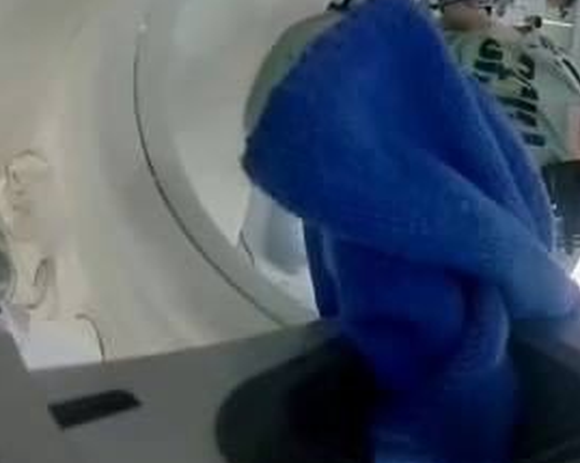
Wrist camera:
<question>From this vantage point, how far off is the cloth near (415, 225)? Give it in centimeters.</question>
<answer>6.9</answer>
<question>Find the distance between the surface at (387, 423) and the camera. Give it in centimeters.</question>
<answer>8.2</answer>
<question>Compute the depth of the surface at (391, 97) in camera coordinates. Give it in centimeters.</question>
<answer>6.9</answer>
<question>What's the distance from my viewpoint to the surface at (384, 339)? Give it in centimeters.</question>
<answer>7.9</answer>
